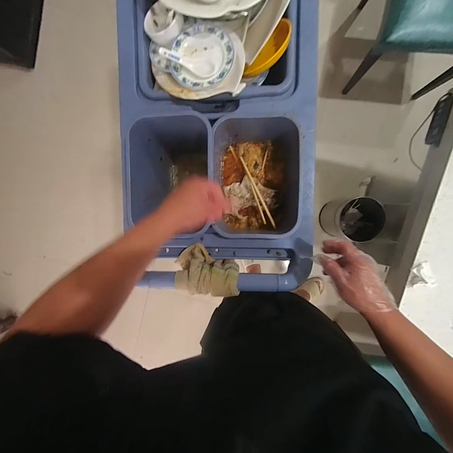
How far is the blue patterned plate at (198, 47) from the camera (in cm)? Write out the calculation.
Edge pixels: (201, 23), (201, 90)
Actual size parallel to the image plane ≈ 15.4 cm
Size in pixels = 90 - 23 = 67 px
Focal length ≈ 220 px
Depth = focal length · actual size / size in pixels = 220 · 15.4 / 67 = 50.6 cm
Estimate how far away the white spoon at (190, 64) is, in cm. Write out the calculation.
Edge pixels: (159, 46), (212, 74)
Actual size parallel to the image plane ≈ 13.6 cm
Size in pixels = √((212 - 159)² + (74 - 46)²) = 60 px
Depth = focal length · actual size / size in pixels = 220 · 13.6 / 60 = 49.9 cm
